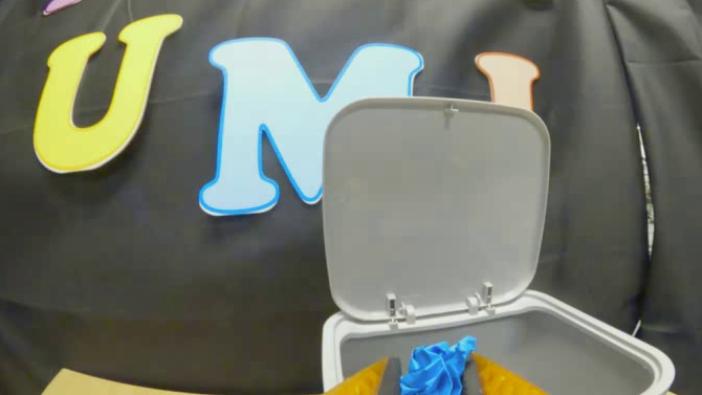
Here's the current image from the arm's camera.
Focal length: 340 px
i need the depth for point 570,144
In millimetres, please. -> 631mm
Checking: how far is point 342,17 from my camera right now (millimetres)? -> 559mm
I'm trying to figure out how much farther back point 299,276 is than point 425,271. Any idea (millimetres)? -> 229mm
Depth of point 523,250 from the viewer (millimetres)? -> 289mm
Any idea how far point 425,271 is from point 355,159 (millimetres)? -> 125mm
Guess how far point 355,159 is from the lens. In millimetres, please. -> 263mm
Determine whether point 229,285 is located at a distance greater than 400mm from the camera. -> Yes
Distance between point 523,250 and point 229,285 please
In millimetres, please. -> 424mm
